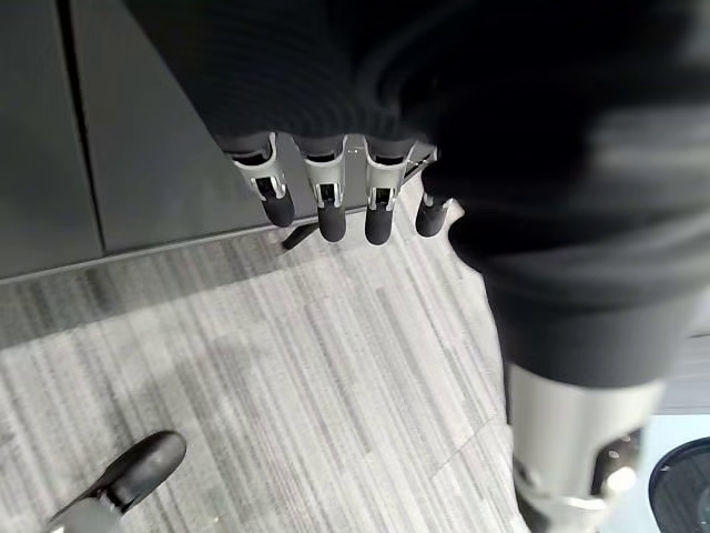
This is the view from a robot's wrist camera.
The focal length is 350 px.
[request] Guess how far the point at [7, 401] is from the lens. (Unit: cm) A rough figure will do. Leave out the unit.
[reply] 44
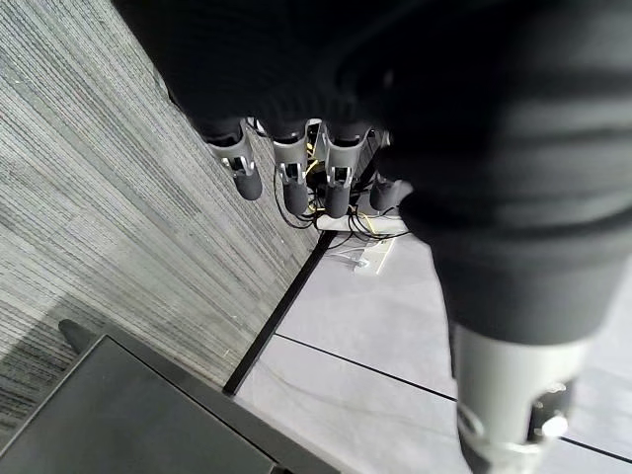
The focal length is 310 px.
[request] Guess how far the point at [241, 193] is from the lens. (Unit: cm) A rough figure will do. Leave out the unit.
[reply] 17
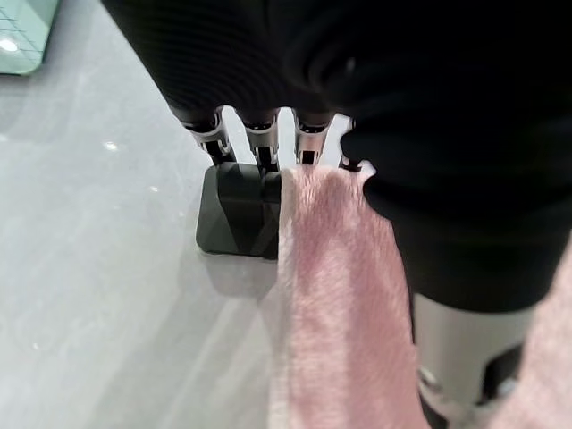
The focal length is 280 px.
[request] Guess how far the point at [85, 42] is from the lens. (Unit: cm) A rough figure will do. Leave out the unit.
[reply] 24
